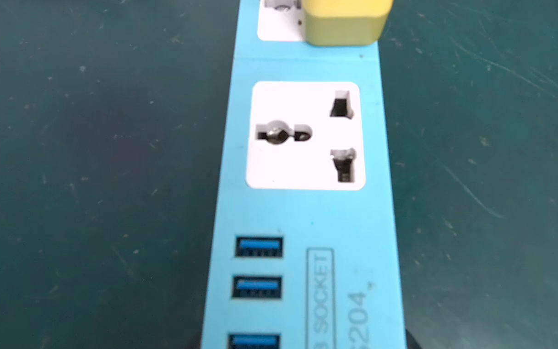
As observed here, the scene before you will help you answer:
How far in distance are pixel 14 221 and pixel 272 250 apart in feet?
0.32

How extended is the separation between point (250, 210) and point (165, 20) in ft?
0.35

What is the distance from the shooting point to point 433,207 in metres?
0.11

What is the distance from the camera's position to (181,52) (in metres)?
0.14

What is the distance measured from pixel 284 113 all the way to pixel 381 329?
5.9 cm

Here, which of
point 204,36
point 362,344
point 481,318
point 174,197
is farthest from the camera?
point 204,36

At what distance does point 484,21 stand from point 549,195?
7.9 cm

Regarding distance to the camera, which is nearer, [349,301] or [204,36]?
[349,301]

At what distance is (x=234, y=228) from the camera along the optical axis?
8.0 cm

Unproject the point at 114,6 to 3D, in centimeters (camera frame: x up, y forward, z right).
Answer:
(7.4, 15.2, -7.6)

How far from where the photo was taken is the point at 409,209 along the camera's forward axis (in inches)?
4.20

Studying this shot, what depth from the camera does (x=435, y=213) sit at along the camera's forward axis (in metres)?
0.10

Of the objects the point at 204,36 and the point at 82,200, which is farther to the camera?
the point at 204,36

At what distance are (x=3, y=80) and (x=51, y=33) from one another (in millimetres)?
28

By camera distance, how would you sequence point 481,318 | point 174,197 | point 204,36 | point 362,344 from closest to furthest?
point 362,344
point 481,318
point 174,197
point 204,36

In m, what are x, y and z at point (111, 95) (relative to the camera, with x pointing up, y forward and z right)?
(0.030, 0.133, -0.068)

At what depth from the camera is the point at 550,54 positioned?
0.12 m

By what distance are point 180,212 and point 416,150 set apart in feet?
0.30

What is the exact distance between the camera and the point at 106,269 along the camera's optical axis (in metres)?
0.11

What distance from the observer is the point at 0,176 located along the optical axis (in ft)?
0.41

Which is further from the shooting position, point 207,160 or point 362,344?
point 207,160

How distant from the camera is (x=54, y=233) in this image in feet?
0.37

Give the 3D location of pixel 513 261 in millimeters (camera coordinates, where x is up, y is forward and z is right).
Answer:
(-28, 98, 80)
